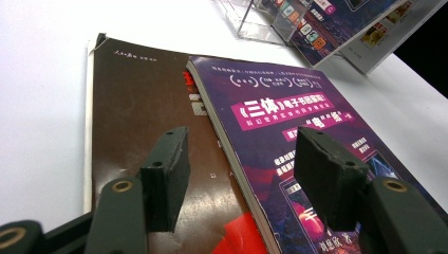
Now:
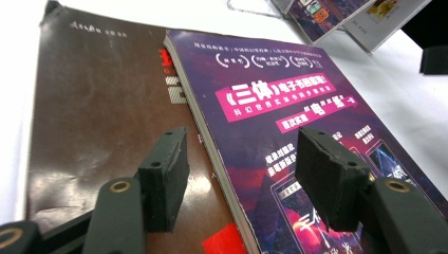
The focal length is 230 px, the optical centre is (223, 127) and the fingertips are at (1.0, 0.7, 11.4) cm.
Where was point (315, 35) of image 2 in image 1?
[314, 60]
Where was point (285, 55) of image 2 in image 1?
[289, 77]
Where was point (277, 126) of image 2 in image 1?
[283, 135]
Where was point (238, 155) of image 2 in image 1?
[251, 157]
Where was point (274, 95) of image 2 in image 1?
[280, 110]
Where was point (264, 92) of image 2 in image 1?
[271, 107]
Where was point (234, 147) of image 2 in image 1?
[247, 151]
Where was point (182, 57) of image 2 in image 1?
[202, 78]
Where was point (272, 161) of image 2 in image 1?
[279, 163]
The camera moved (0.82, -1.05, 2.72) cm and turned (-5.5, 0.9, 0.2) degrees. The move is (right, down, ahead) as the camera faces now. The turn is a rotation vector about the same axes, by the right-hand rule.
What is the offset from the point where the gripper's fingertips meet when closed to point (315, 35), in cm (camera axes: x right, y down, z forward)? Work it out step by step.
Match in image 1: (314, 60)
Lens distortion: small
Corrected for the turn = (314, 60) rotated by (5.5, -0.9, -0.2) degrees = (313, 35)
Disparity in x = 313 - 315 = -2 px, too small to triangulate
Depth: about 25.8 cm
Right of the camera = (x - centre x) * depth / focal length = (315 - 223) * 25.8 / 230 = 10.3 cm
Down from the camera = (y - centre y) * depth / focal length = (35 - 127) * 25.8 / 230 = -10.3 cm
Offset = (right, down, depth) - fingertips = (10.3, -10.3, 25.8) - (1.0, 0.7, 11.4) = (9.3, -11.0, 14.4) cm
Is that point where the fingertips would close? no
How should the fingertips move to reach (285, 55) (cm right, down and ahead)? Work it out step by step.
Match in image 1: (289, 77)
Lens distortion: small
Corrected for the turn = (289, 77) rotated by (5.5, -0.9, -0.2) degrees = (287, 53)
Disparity in x = 287 - 285 = 2 px, too small to triangulate
Depth: about 21.3 cm
Right of the camera = (x - centre x) * depth / focal length = (285 - 223) * 21.3 / 230 = 5.7 cm
Down from the camera = (y - centre y) * depth / focal length = (55 - 127) * 21.3 / 230 = -6.7 cm
Offset = (right, down, depth) - fingertips = (5.7, -6.7, 21.3) - (1.0, 0.7, 11.4) = (4.7, -7.4, 9.9) cm
Is that point where the fingertips would close? no
